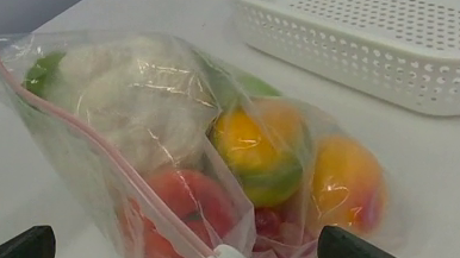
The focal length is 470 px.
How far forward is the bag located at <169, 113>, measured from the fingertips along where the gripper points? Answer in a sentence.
The remaining forward travel before the fingers are even with the bag located at <169, 113> is 11.4 centimetres.

